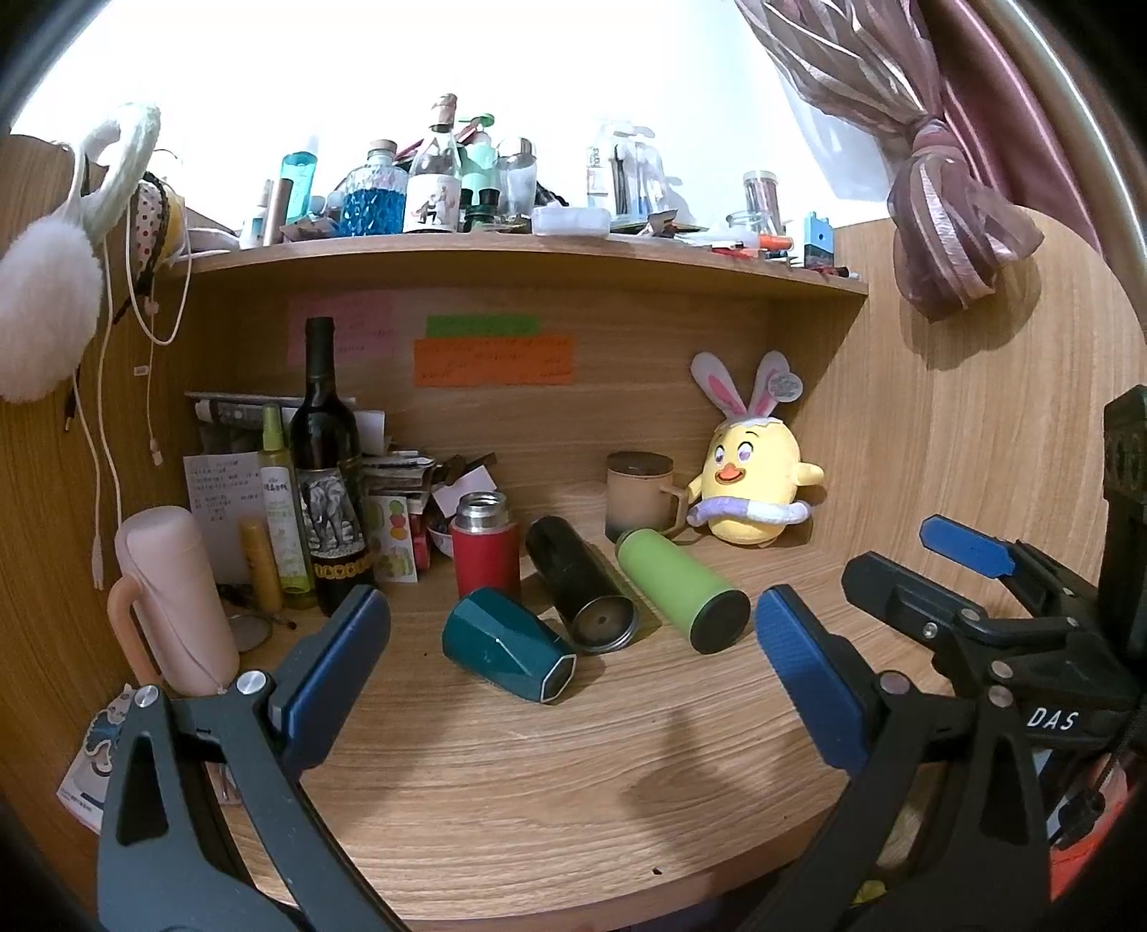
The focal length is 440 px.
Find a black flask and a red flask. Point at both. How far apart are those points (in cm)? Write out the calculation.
Black flask: at (581, 583), depth ~ 38.4 cm
Red flask: at (486, 547), depth ~ 37.0 cm
Difference across the image ~ 9.0 cm
Depth difference = 38.4 - 37.0 = 1.4 cm
Straight-line distance = sqrt(difference across the image**2 + depth difference**2) = sqrt(9.0**2 + 1.4**2) = 9.1 cm
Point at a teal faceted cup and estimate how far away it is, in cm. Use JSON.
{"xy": [506, 644], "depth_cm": 30.0}
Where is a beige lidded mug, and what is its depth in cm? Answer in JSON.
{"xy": [640, 493], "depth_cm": 55.5}
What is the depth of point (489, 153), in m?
0.410
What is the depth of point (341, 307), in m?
0.487
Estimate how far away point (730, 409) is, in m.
0.623
